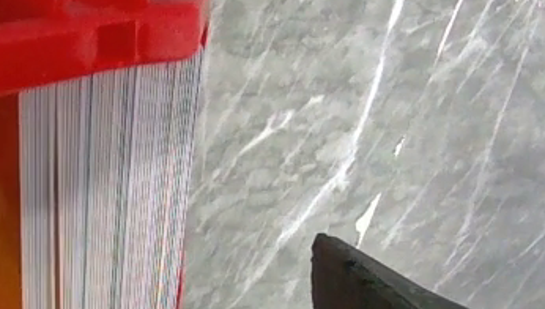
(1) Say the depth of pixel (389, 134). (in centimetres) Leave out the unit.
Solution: 31.8
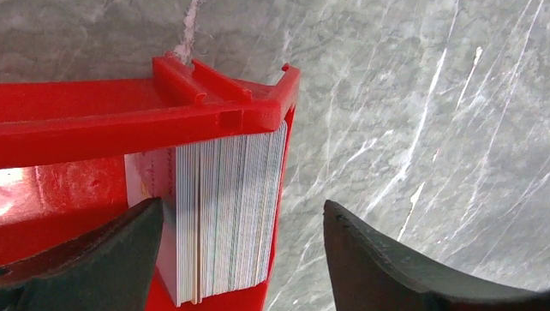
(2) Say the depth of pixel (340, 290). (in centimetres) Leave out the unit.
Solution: 11.7
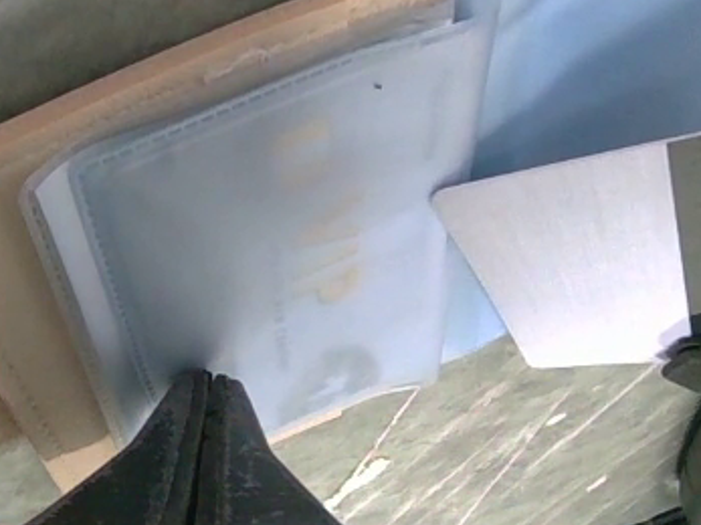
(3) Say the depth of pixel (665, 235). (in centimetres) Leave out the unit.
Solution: 15.5
